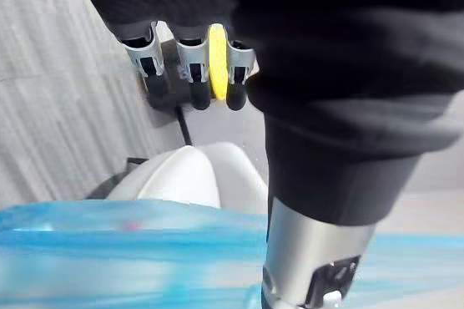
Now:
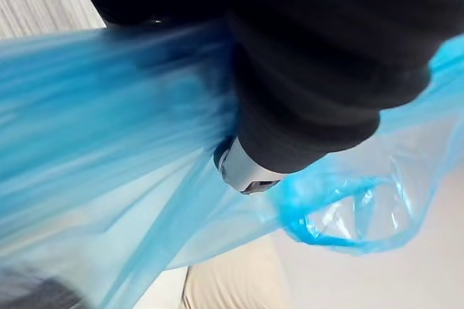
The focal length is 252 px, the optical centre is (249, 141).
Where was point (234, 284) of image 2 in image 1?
hidden
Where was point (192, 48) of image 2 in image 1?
moved
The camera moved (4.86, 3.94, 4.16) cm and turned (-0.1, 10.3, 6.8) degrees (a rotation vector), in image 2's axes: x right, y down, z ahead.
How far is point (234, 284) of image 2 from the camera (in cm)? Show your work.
Same point in image 1: hidden, so can't triangulate
Estimated depth ≈ 80.0 cm
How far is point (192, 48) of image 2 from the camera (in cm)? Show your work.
Same point in image 1: it moved, so can't triangulate
Estimated depth ≈ 8.6 cm
